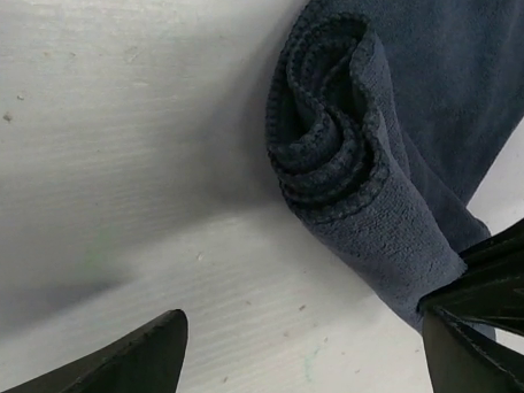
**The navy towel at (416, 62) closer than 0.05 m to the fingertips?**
No

